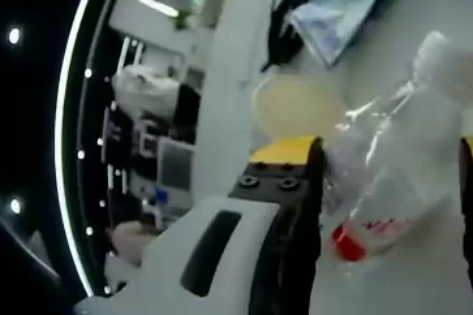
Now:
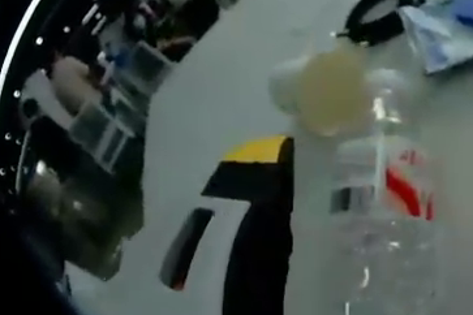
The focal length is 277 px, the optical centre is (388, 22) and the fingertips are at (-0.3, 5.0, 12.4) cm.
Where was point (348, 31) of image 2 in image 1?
[268, 60]
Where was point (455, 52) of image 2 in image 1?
[346, 28]
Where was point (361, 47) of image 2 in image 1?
[284, 68]
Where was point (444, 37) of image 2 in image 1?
[337, 17]
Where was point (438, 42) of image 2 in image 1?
[331, 26]
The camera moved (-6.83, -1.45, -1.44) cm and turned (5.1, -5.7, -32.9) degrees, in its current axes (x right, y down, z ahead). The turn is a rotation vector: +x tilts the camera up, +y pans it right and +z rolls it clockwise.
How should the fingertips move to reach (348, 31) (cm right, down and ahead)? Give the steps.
Match in image 1: (268, 60)
Lens distortion: too large to triangulate
Depth ~ 31.3 cm
Right of the camera = (x - centre x) * depth / focal length = (348 - 388) * 31.3 / 277 = -4.5 cm
Down from the camera = (y - centre y) * depth / focal length = (31 - 22) * 31.3 / 277 = 1.0 cm
From the fingertips = (right, down, depth) - fingertips = (-4.5, 1.0, 31.3) - (-0.3, 5.0, 12.4) = (-4.2, -4.0, 18.9) cm
Between the fingers? no
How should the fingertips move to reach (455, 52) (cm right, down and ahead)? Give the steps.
Match in image 1: (346, 28)
Lens distortion: small
With the camera's turn undone = (346, 28) rotated by (-5.1, 5.7, 32.9) degrees = (369, 35)
Disparity in x = 369 - 455 = -86 px
Pixels from centre = 369 - 388 = -19 px
Depth = (focal length * move right - pixels from centre * move ahead) / disparity = (277 * (-6.83) - (-19) * (-1.44)) / (-86) = (-1891.91 - 27.36) / (-86) = -1919.27 / (-86) = 22.3 cm
Right of the camera = (x - centre x) * depth / focal length = (455 - 388) * 22.3 / 277 = 5.4 cm
Down from the camera = (y - centre y) * depth / focal length = (52 - 22) * 22.3 / 277 = 2.4 cm
From the fingertips = (right, down, depth) - fingertips = (5.4, 2.4, 22.3) - (-0.3, 5.0, 12.4) = (5.7, -2.6, 9.9) cm
Between the fingers? no
